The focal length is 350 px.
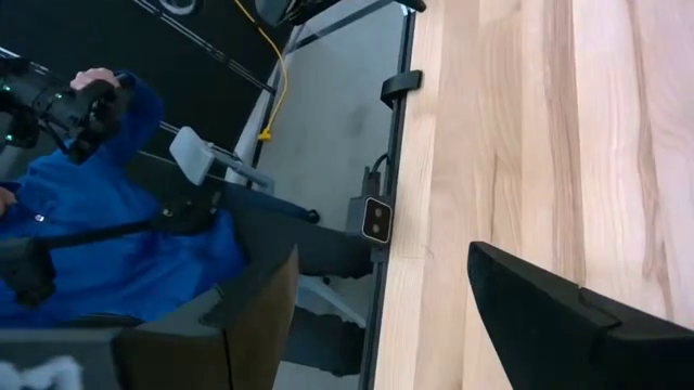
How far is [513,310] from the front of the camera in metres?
0.081

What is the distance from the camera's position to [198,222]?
0.863 m

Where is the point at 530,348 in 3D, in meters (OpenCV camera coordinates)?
(0.039, 0.032, 0.074)

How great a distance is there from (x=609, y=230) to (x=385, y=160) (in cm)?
25.1

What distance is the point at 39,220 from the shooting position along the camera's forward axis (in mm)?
617

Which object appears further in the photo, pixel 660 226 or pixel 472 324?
pixel 472 324

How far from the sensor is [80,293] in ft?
2.126

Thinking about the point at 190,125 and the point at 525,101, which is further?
the point at 190,125

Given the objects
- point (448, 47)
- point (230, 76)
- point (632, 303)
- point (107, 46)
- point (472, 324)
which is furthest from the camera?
point (230, 76)

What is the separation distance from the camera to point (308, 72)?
2.144 metres

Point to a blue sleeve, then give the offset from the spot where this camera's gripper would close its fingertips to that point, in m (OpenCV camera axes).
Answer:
[137, 117], offset (-0.488, -0.199, 0.682)

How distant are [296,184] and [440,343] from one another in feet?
5.190

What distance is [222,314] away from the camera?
0.062 meters

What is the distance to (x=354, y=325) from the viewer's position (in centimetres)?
86.9

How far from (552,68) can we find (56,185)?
814 millimetres

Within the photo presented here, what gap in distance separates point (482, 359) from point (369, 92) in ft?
5.097

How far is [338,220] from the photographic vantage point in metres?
1.566

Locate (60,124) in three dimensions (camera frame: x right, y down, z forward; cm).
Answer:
(-34.9, -8.9, 42.1)
